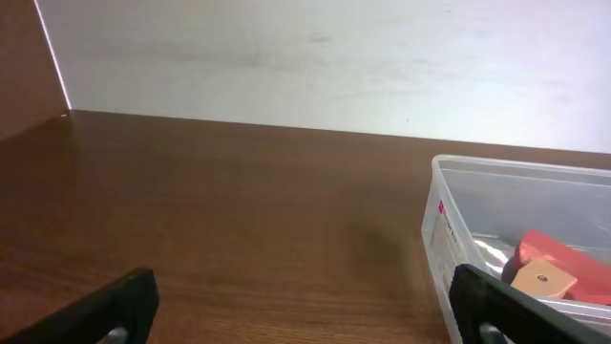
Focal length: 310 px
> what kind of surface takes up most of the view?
it's a dark brown surface that looks like a wooden tabletop.
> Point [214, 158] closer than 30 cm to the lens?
nope
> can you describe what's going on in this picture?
a mostly empty dark brown surface sits in front of a pale wall. on the right there's a clear plastic bin with a few things in it, including something red and something tan. black gripper fingers poke in at the bottom corners.
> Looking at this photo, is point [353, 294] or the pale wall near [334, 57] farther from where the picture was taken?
Ranking point [353, 294] and the pale wall near [334, 57] by depth, the farther comes out as the pale wall near [334, 57].
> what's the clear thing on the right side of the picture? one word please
bin
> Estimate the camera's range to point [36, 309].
Point [36, 309] lies at roughly 26.6 cm from the camera.
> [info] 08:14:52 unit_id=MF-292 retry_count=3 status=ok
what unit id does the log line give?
it's MF-292
